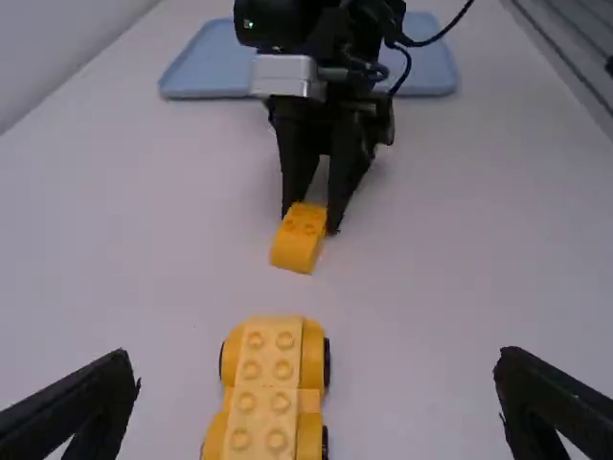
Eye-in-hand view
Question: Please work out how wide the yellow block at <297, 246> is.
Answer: 3.3 centimeters

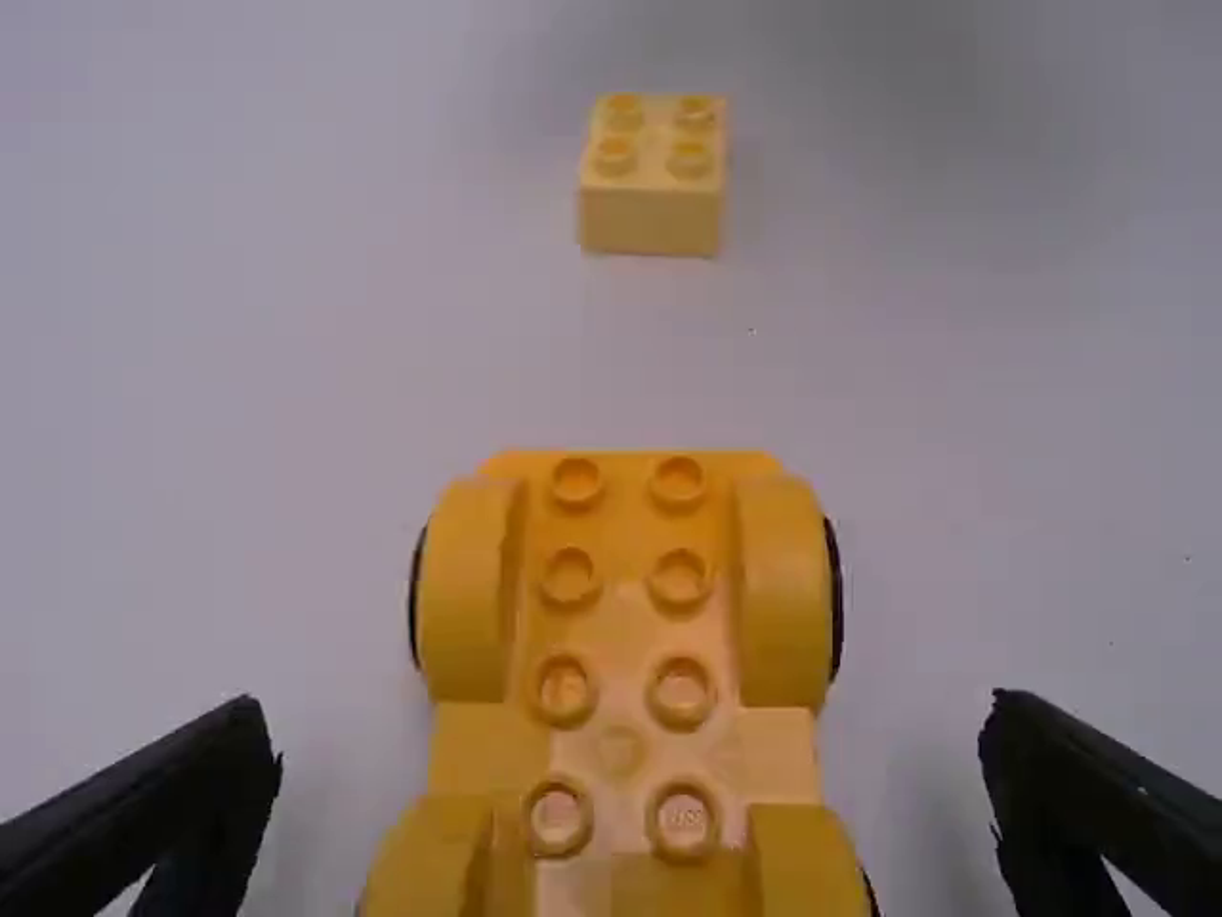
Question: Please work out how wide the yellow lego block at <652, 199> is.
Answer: 3.2 centimeters

